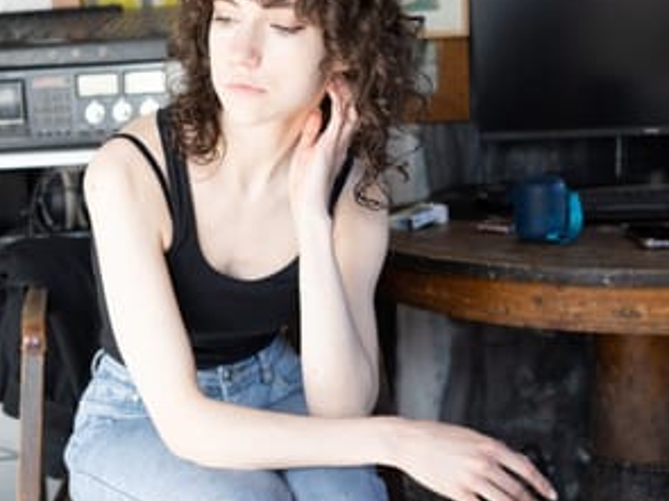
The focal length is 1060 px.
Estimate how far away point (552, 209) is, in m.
1.73
